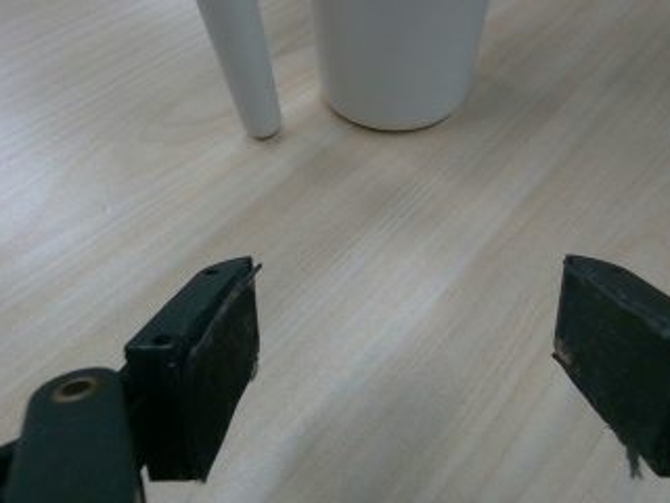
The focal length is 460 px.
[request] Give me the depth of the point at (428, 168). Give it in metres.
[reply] 0.187 m
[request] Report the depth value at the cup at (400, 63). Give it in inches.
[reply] 6.8 in
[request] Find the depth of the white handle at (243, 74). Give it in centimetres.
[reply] 17.6 cm
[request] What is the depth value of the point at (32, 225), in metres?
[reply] 0.187 m
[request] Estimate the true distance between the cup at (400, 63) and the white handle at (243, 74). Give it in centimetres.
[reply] 6.0 cm
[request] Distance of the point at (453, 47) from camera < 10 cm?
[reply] nope
